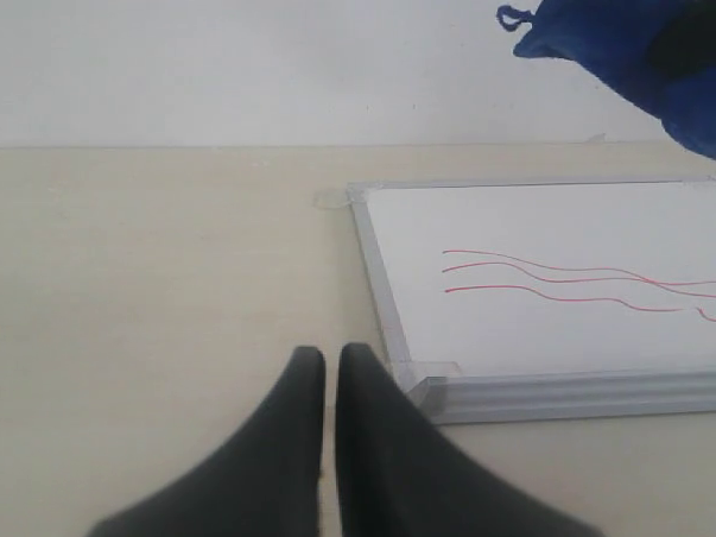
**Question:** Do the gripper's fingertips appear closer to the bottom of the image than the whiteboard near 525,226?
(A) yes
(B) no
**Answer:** (A)

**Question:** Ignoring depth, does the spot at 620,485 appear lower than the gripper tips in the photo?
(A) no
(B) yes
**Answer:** (B)

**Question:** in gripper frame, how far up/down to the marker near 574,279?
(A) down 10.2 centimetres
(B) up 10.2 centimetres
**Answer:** (A)

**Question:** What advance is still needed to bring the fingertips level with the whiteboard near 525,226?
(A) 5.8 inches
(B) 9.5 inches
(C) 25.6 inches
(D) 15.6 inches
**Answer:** (D)

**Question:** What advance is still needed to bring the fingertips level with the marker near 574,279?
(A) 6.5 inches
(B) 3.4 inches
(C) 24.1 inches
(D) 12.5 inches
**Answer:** (D)

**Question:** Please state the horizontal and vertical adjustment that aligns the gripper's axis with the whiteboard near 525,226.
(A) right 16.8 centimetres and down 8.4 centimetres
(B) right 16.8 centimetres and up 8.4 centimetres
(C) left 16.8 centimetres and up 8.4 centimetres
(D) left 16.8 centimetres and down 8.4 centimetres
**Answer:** (A)

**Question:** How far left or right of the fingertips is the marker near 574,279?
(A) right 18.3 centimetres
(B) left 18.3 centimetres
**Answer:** (A)

